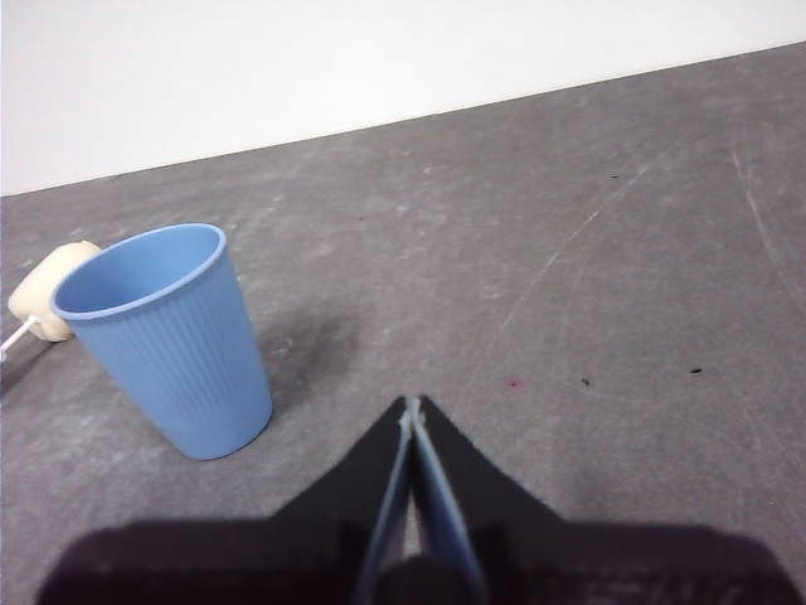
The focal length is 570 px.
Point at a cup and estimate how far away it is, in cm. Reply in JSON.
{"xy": [165, 338], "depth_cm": 24.6}
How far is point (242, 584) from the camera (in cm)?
4.3
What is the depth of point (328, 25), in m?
0.693
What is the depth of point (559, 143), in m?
0.556
